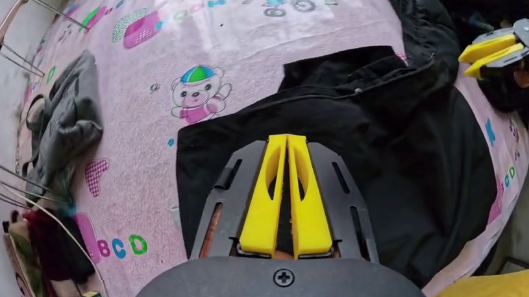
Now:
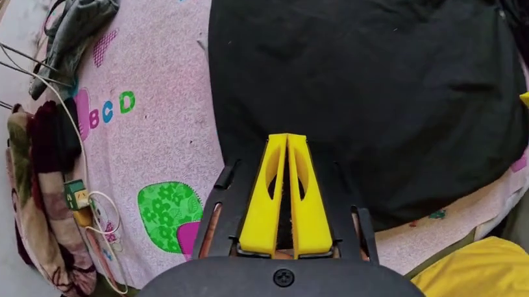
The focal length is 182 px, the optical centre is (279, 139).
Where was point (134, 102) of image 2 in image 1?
[145, 246]
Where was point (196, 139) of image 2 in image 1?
hidden
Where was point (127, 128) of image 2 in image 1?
[145, 268]
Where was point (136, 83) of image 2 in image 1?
[144, 230]
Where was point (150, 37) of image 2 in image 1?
[147, 185]
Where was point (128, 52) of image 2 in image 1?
[126, 193]
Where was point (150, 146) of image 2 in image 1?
hidden
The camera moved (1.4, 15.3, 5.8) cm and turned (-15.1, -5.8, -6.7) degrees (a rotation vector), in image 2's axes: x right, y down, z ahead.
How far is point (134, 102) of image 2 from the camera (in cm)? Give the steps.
Match in image 1: (145, 246)
Lens distortion: too large to triangulate
Depth ~ 24.1 cm
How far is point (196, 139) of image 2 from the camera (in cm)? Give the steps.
Match in image 1: hidden, so can't triangulate
Depth ~ 23.2 cm
